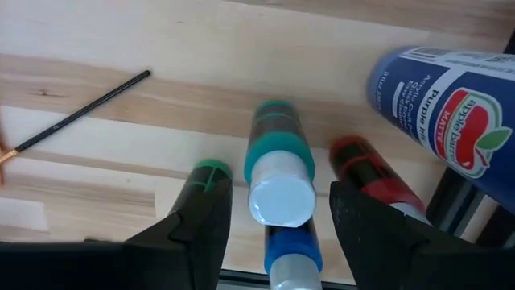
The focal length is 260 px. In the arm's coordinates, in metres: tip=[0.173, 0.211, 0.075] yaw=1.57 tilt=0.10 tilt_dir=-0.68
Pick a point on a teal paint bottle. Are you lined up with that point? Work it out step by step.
Teal paint bottle: pixel (277, 164)
Spot straight below the gripper: (284, 190)
Gap right in the picture ≈ -0.004 m
Gap up in the picture ≈ 0.013 m
Picture right, in the arm's axes = (cos(yaw), sin(yaw)) = (cos(1.57), sin(1.57)) = (0.001, 1.000)
Picture up, in the arm's axes = (-sin(yaw), cos(yaw)) = (-1.000, 0.001)
Move = gap right × picture right + gap up × picture up = -0.004 × (0.001, 1.000) + 0.013 × (-1.000, 0.001) = (-0.013, -0.004) m
New position = tip + move = (0.173, 0.211) + (-0.013, -0.004) = (0.160, 0.207) m
Distance to move = √((-0.013)² + (-0.004)²) = 0.014 m
Lined up (within 0.02 m)? 0.014 < 0.02, so yes
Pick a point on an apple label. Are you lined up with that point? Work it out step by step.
Apple label: pixel (451, 105)
Spot straight below the gripper: (284, 190)
Gap right in the picture ≈ 0.063 m
Gap up in the picture ≈ 0.036 m
Picture right, in the arm's axes = (cos(yaw), sin(yaw)) = (cos(1.57), sin(1.57)) = (0.001, 1.000)
Picture up, in the arm's axes = (-sin(yaw), cos(yaw)) = (-1.000, 0.001)
Move = gap right × picture right + gap up × picture up = 0.063 × (0.001, 1.000) + 0.036 × (-1.000, 0.001) = (-0.036, 0.063) m
New position = tip + move = (0.173, 0.211) + (-0.036, 0.063) = (0.137, 0.274) m
Distance to move = √((-0.036)² + 0.063²) = 0.073 m
Lined up (within 0.02 m)? 0.073 ≥ 0.02, so no
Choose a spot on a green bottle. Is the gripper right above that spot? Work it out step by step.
Green bottle: pixel (211, 171)
Spot straight below the gripper: (284, 190)
Gap right in the picture ≈ -0.050 m
Gap up in the picture ≈ -0.034 m (measured in the arm's xy plane; from this camera angle, the point appears above the landing spot)
Picture right, in the arm's axes = (cos(yaw), sin(yaw)) = (cos(1.57), sin(1.57)) = (0.001, 1.000)
Picture up, in the arm's axes = (-sin(yaw), cos(yaw)) = (-1.000, 0.001)
Move = gap right × picture right + gap up × picture up = -0.050 × (0.001, 1.000) + (-0.034) × (-1.000, 0.001) = (0.034, -0.050) m
New position = tip + move = (0.173, 0.211) + (0.034, -0.050) = (0.207, 0.161) m
Distance to move = √(0.034² + (-0.050)²) = 0.060 m
Lined up (within 0.02 m)? 0.060 ≥ 0.02, so no
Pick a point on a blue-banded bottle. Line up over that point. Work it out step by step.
Blue-banded bottle: pixel (294, 250)
Spot straight below the gripper: (284, 190)
Gap right in the picture ≈ 0.008 m
Gap up in the picture ≈ -0.049 m
Picture right, in the arm's axes = (cos(yaw), sin(yaw)) = (cos(1.57), sin(1.57)) = (0.001, 1.000)
Picture up, in the arm's axes = (-sin(yaw), cos(yaw)) = (-1.000, 0.001)
Move = gap right × picture right + gap up × picture up = 0.008 × (0.001, 1.000) + (-0.049) × (-1.000, 0.001) = (0.049, 0.008) m
New position = tip + move = (0.173, 0.211) + (0.049, 0.008) = (0.222, 0.219) m
Distance to move = √(0.049² + 0.008²) = 0.050 m
Lined up before moving (within 0.02 m)? 0.050 ≥ 0.02, so no
